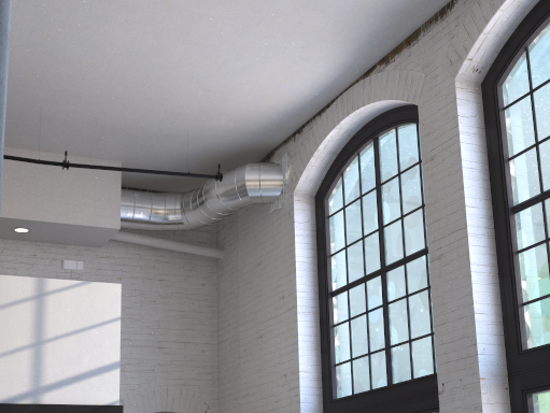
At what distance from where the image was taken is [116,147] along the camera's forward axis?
10752mm

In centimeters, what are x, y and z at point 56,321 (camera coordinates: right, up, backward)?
(-191, -100, -839)

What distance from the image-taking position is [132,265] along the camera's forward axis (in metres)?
11.7

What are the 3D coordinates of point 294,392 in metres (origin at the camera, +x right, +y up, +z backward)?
(0.20, -1.91, -9.73)

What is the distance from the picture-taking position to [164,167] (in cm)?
1136

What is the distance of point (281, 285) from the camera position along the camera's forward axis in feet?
33.8

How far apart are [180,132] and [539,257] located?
4.69m

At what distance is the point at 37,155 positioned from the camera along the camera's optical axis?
424 inches

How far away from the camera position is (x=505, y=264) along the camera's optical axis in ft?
23.7

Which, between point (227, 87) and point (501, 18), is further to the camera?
point (227, 87)

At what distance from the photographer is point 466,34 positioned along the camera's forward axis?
7.57 metres

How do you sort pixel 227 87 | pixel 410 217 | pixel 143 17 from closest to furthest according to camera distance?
1. pixel 143 17
2. pixel 410 217
3. pixel 227 87

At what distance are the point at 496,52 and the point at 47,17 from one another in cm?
366

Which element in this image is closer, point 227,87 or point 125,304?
point 227,87

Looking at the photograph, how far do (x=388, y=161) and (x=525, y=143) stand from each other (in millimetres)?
2066

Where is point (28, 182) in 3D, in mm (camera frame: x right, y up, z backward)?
(-2702, 261, -10636)

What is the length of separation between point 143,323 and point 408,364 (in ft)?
13.8

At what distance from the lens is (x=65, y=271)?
11.4 m

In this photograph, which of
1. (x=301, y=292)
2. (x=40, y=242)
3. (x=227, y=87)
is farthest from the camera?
(x=40, y=242)

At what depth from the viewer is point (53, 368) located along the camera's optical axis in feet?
27.1

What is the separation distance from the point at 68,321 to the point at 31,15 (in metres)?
2.61

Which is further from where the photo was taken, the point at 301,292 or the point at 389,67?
the point at 301,292

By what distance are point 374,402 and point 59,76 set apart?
13.8 ft
